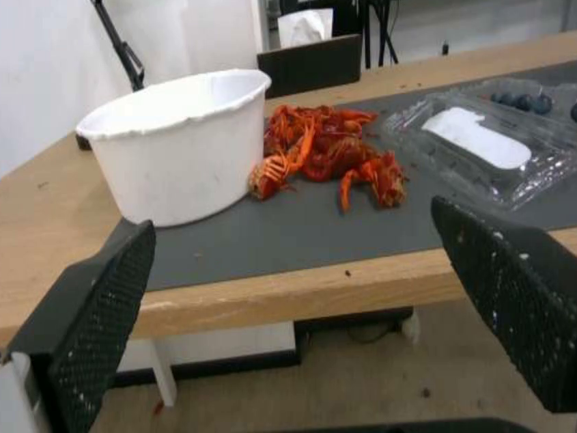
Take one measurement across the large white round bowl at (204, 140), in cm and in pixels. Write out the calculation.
True span ≈ 17.8 cm
Opposite edges: (106, 179), (263, 118)
Span in the image = √((263 - 106)² + (179 - 118)²) = 168 px
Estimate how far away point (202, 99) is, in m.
0.503
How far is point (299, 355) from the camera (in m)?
1.185
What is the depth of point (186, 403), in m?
1.136
